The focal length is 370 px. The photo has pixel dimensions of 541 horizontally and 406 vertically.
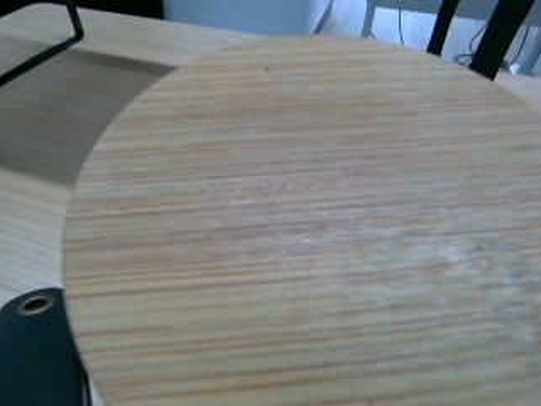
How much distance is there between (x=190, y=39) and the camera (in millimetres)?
465

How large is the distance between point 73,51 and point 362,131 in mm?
471

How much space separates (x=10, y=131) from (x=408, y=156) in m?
0.356

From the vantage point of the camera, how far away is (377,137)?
7.1 centimetres

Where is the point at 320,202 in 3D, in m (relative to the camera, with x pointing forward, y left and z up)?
(0.062, -0.008, 0.000)

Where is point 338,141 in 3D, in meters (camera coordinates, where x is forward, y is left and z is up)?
(0.070, -0.013, 0.012)

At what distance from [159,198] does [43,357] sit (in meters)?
0.035

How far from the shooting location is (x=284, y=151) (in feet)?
0.222

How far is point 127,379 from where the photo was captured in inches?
1.84

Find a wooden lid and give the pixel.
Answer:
(344, 229)

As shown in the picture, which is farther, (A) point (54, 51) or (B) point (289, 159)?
(A) point (54, 51)

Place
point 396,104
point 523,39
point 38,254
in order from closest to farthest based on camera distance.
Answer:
point 396,104, point 38,254, point 523,39

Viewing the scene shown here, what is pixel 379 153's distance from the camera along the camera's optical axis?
6.9 centimetres

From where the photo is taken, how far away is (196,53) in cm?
43.5

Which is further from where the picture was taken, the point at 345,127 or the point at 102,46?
the point at 102,46

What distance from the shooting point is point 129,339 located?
1.94 inches

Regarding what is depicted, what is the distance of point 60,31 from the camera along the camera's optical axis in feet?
1.556

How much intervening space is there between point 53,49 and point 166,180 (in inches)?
18.70
